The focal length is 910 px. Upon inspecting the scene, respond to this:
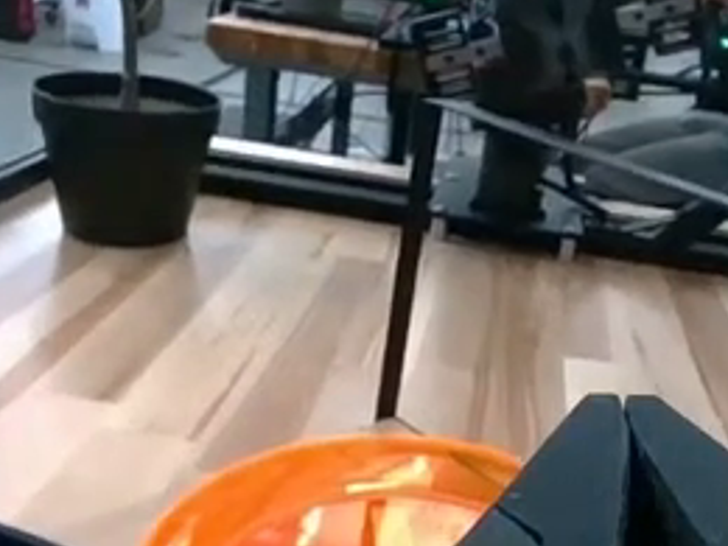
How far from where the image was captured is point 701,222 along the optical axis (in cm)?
74.1

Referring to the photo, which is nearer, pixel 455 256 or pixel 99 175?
pixel 99 175

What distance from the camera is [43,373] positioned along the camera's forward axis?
501mm

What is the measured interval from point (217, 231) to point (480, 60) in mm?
253

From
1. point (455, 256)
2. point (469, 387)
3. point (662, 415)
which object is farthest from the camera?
point (455, 256)

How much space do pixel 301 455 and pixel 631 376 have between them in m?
0.288

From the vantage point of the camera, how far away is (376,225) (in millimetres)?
780

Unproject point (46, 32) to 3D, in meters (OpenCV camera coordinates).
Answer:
(-1.697, -1.322, 5.410)

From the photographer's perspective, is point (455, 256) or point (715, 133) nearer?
point (455, 256)

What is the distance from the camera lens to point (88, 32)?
5062 mm

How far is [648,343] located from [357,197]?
29.8 cm

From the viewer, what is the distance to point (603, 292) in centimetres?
67.9

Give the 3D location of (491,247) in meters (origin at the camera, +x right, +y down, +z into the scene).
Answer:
(0.108, -0.021, 0.752)

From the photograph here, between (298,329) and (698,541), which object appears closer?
(698,541)

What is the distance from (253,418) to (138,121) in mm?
248

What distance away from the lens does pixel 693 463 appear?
0.079 metres

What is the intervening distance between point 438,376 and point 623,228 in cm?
29.5

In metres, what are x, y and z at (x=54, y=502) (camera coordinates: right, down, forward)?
(-0.123, 0.094, 0.401)

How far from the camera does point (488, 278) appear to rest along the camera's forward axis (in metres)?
0.689

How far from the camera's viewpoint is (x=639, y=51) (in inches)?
22.45

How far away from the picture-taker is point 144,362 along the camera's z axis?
523 millimetres

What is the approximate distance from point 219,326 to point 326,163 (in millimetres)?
339

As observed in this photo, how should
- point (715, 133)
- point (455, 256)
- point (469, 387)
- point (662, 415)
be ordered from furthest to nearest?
point (715, 133), point (455, 256), point (469, 387), point (662, 415)
